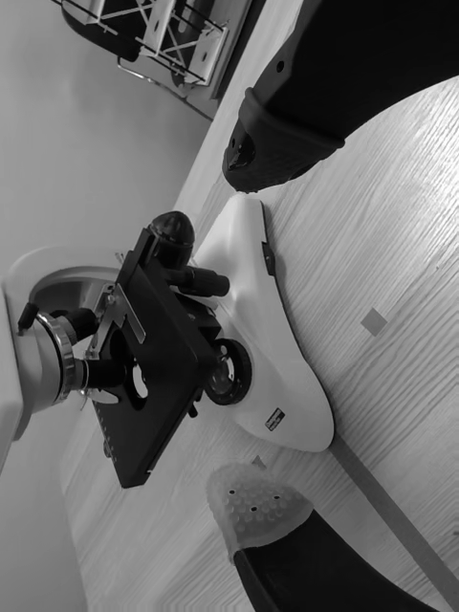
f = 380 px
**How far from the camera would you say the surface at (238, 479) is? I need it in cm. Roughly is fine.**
11 cm.

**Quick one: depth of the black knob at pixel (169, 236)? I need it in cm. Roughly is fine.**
34 cm.

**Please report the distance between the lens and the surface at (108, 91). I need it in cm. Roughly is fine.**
130 cm.

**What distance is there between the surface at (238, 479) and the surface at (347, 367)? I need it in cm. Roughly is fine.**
28 cm.

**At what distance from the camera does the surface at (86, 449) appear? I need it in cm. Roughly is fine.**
79 cm.

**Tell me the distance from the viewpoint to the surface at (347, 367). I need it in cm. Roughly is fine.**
36 cm.

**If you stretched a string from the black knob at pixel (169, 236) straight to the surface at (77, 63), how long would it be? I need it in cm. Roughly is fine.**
123 cm.

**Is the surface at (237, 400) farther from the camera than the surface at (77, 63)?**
No.

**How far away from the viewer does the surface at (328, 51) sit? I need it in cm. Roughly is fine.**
7 cm.

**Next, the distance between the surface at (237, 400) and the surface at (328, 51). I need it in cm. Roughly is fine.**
32 cm.

